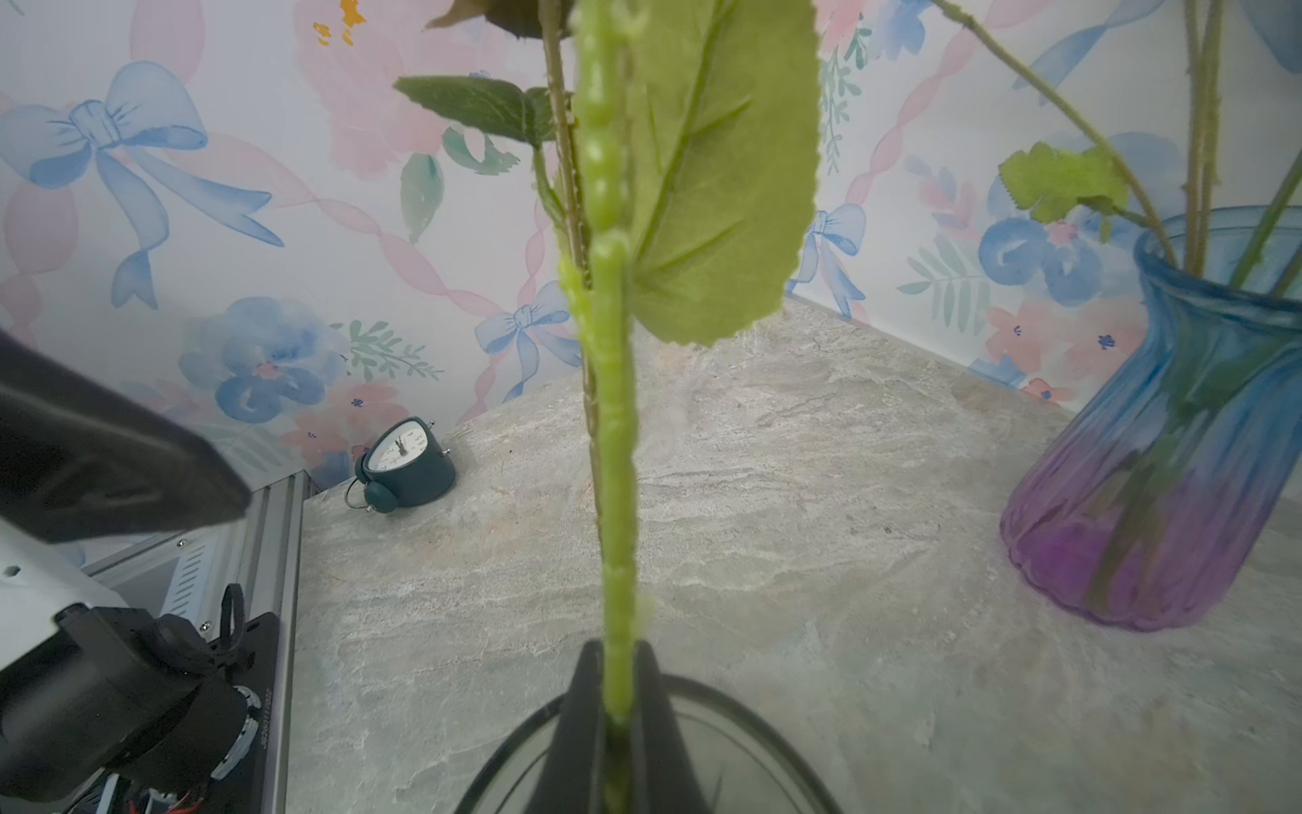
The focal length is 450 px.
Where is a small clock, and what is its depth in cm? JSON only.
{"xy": [404, 467], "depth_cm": 47.6}
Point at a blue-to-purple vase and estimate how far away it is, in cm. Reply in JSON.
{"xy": [1136, 513], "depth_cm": 26.5}
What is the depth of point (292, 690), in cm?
37.3
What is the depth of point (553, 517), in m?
0.457
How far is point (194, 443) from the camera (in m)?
0.069
